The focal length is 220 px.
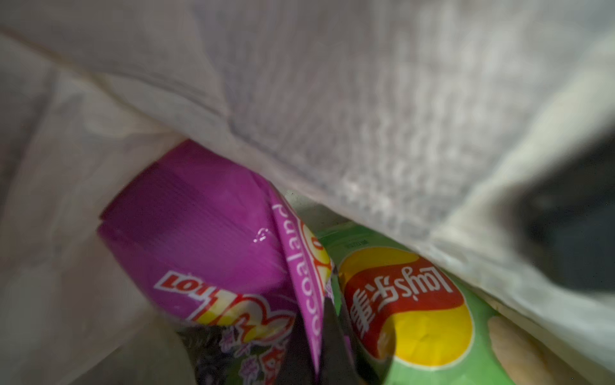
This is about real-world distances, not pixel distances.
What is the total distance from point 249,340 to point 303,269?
0.041 meters

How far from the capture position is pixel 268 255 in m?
0.075

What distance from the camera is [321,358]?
0.211 ft

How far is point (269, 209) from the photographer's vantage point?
7.6 cm

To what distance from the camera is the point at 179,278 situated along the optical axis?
0.230ft

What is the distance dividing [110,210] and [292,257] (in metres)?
0.057

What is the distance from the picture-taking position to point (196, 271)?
71 mm

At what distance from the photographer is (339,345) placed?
0.067 meters

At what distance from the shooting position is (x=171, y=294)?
7.2 cm

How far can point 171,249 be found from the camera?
6.7 cm

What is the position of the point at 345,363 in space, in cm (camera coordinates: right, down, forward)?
(1.0, 4.6, 6.1)

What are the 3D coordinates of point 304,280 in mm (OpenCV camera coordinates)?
(-2, 28, 71)

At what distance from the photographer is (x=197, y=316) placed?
0.078 meters

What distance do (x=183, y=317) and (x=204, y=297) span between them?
12 millimetres

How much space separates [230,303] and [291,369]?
0.031 metres

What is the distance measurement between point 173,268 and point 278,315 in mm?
41

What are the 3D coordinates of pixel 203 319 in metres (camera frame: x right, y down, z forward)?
(-0.039, 0.044, 0.079)
